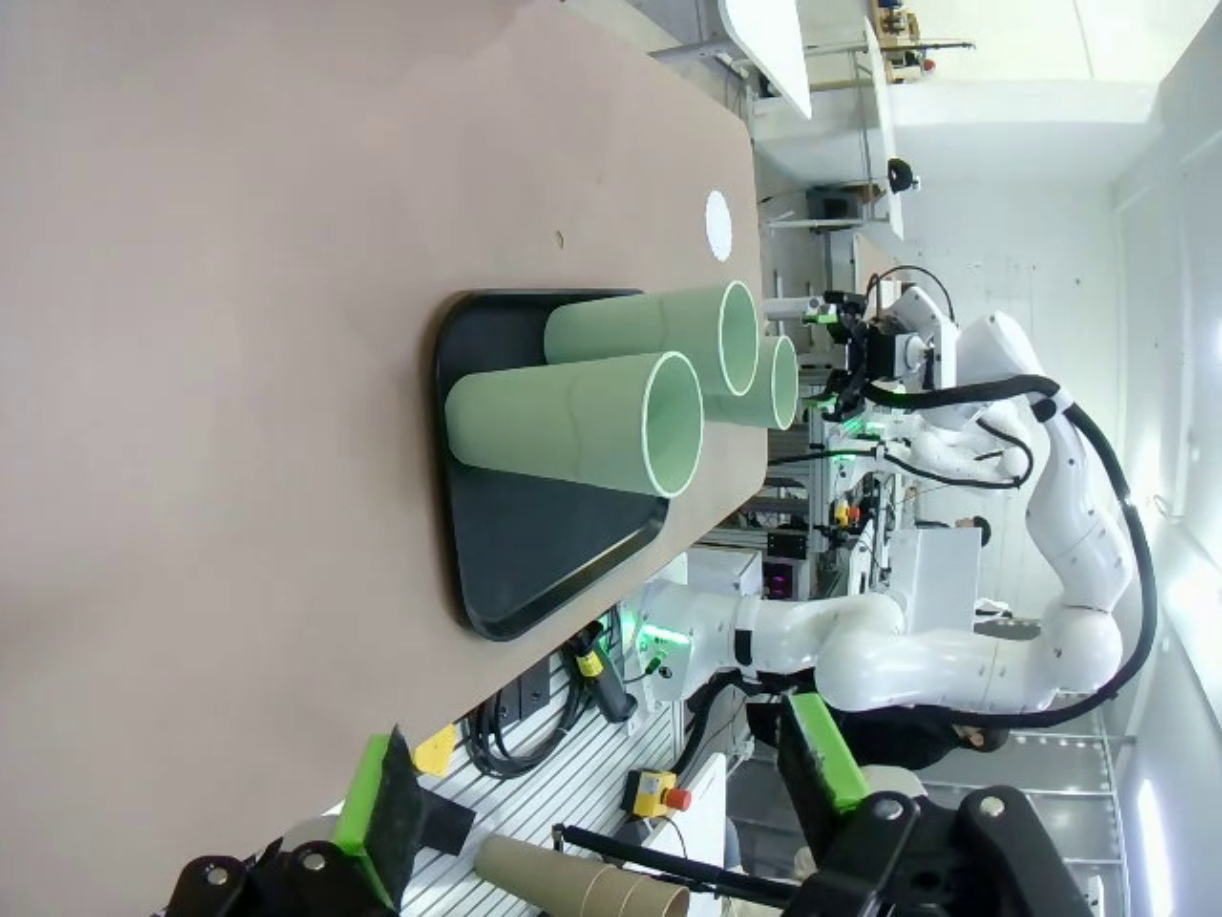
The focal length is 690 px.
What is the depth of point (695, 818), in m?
1.17
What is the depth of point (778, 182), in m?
4.17
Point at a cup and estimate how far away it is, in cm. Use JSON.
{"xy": [711, 323], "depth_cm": 47.0}
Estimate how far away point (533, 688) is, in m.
0.80
